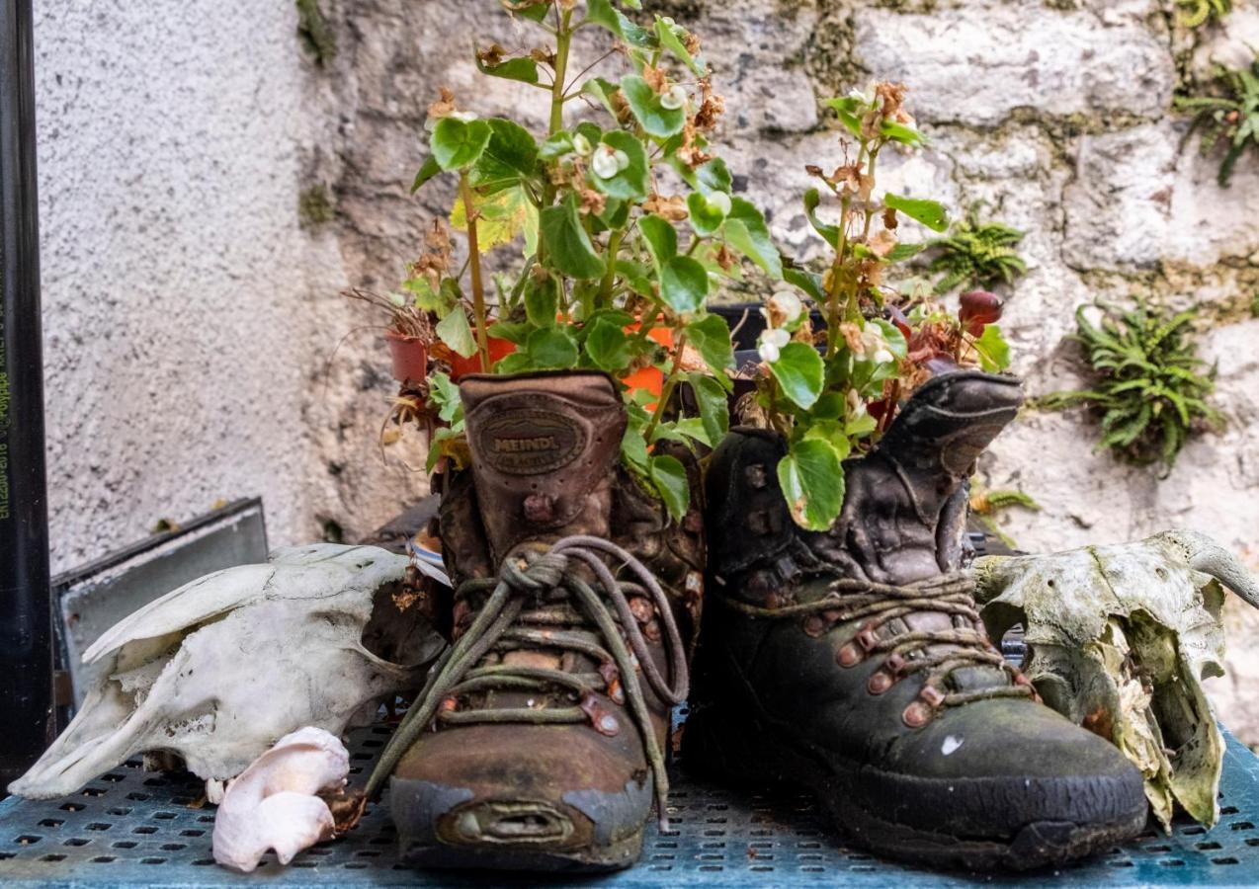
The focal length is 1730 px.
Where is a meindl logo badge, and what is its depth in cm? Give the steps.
Position in the image: (530, 443)
Edge pixels: (480, 444), (584, 439)
Size in pixels = √((584 − 480)² + (444 − 439)²) = 104 px
Actual size ≈ 4.5 cm
Depth = focal length × actual size / size in pixels = 1730 × 4.5 / 104 = 74.9 cm
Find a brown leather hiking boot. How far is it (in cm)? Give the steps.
Position in the image: (546, 640)
Edge pixels: (520, 866), (580, 371)
Size in pixels = √((580 − 520)² + (866 − 371)²) = 499 px
Actual size ≈ 21.4 cm
Depth = focal length × actual size / size in pixels = 1730 × 21.4 / 499 = 74.2 cm
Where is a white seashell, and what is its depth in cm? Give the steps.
Position in the image: (281, 801)
Edge pixels: (221, 864), (336, 739)
Size in pixels = √((336 − 221)² + (864 − 739)²) = 170 px
Actual size ≈ 7.0 cm
Depth = focal length × actual size / size in pixels = 1730 × 7.0 / 170 = 71.2 cm
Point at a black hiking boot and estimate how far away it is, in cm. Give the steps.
Position in the image: (890, 659)
Edge pixels: (754, 432), (1015, 866)
Size in pixels = √((1015 − 754)² + (866 − 432)²) = 506 px
Actual size ≈ 22.2 cm
Depth = focal length × actual size / size in pixels = 1730 × 22.2 / 506 = 75.9 cm
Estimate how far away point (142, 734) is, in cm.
78.3
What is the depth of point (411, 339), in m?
0.951
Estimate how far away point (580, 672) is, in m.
0.740
